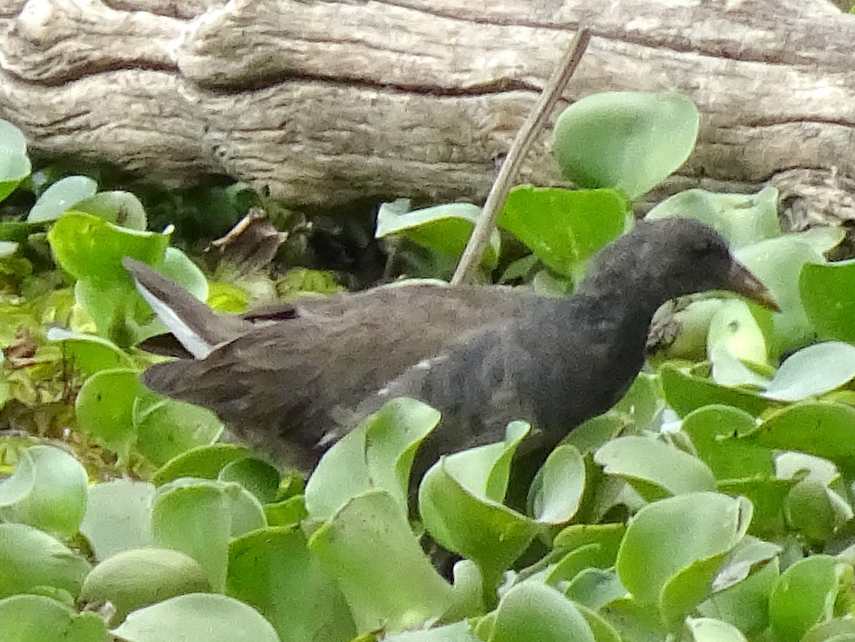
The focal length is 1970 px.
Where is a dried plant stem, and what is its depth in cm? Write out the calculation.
Location: (518, 155)
Edges: (454, 284), (585, 27)
Size in the image = √((585 − 454)² + (284 − 27)²) = 288 px
Real size ≈ 15.1 cm
Depth = focal length × real size ÷ size in the image = 1970 × 15.1 ÷ 288 = 103.3 cm
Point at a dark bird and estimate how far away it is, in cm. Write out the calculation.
Location: (437, 352)
Edges: (144, 382), (775, 305)
Size in the image = √((775 − 144)² + (382 − 305)²) = 636 px
Real size ≈ 29.4 cm
Depth = focal length × real size ÷ size in the image = 1970 × 29.4 ÷ 636 = 91.1 cm
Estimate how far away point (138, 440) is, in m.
0.921
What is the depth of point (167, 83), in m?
1.165
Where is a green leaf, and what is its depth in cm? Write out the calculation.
Location: (477, 506)
Edges: (469, 449), (489, 588)
Size in the image = √((489 − 469)² + (588 − 449)²) = 140 px
Real size ≈ 5.4 cm
Depth = focal length × real size ÷ size in the image = 1970 × 5.4 ÷ 140 = 76.0 cm
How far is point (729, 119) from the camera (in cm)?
108.6
